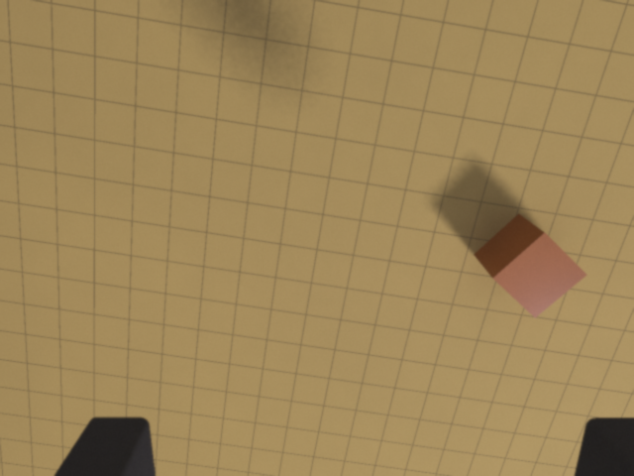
From where this photo was taken, how far away is the cube at (529,265)? -> 12.7 centimetres
From where this photo was taken, how far away is pixel (400,471)? -> 17.4 centimetres
From where this photo was taken, how far away is pixel (399,468)? -> 17.3 centimetres
From where this photo was taken, how far away is pixel (625,399)? -> 16.2 centimetres
